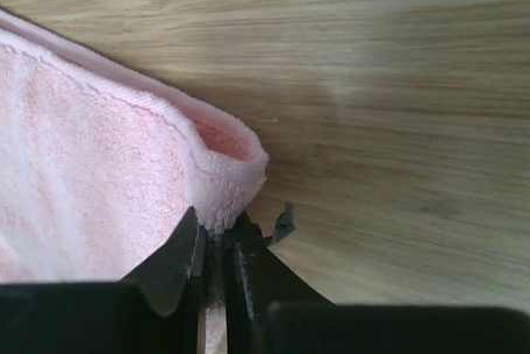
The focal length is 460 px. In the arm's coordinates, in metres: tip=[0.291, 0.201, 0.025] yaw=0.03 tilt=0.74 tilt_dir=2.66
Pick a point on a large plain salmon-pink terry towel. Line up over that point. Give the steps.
Large plain salmon-pink terry towel: at (55, 162)
Where the gripper would land: (243, 198)
Gap right in the image: about -0.094 m
Gap up in the image: about -0.014 m (measured in the arm's xy plane; from this camera angle, the point appears above the landing spot)
Image right, in the arm's axes = (cos(yaw), sin(yaw)) = (cos(0.03), sin(0.03)) = (1.000, 0.030)
Image up, in the arm's axes = (-sin(yaw), cos(yaw)) = (-0.030, 1.000)
Move = gap right * image right + gap up * image up = -0.094 * (1.000, 0.030) + (-0.014) * (-0.030, 1.000) = (-0.094, -0.017) m
Goal = tip + move = (0.291, 0.201) + (-0.094, -0.017) = (0.197, 0.184) m
Length of the move = sqrt((-0.094)^2 + (-0.017)^2) = 0.096 m
Lined up before moving (within 0.02 m)? 0.096 >= 0.02, so no
